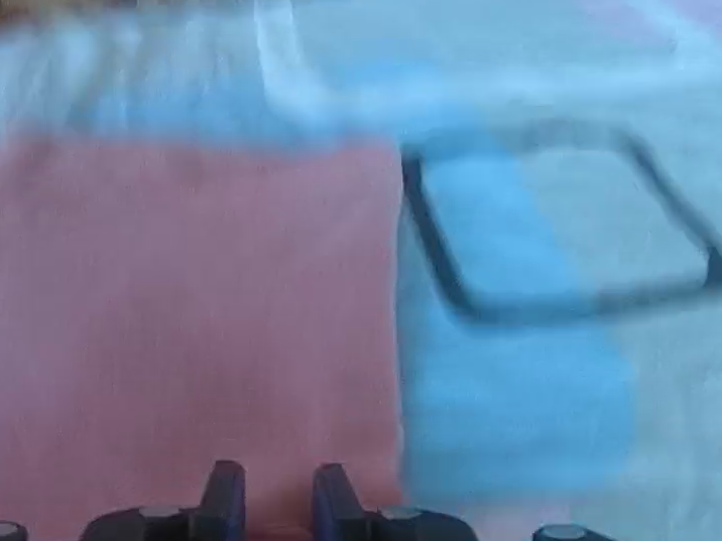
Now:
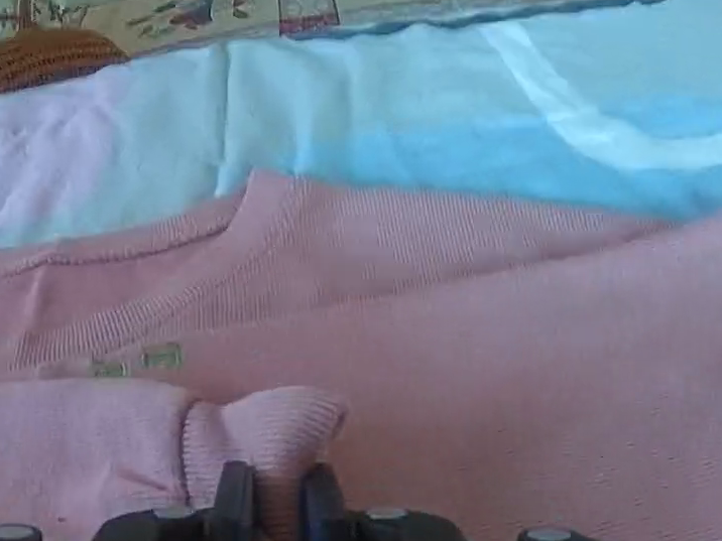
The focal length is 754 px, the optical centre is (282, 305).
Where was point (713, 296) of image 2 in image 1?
[306, 214]
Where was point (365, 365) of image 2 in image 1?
[24, 264]
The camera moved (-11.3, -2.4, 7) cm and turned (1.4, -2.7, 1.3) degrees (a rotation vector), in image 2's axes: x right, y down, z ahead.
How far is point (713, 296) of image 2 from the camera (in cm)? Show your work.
Match in image 1: (306, 214)
Lens distortion: too large to triangulate
Depth ≈ 20.6 cm
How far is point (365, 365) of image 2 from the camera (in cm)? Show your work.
Match in image 1: (24, 264)
Lens distortion: too large to triangulate
Depth ≈ 21.9 cm
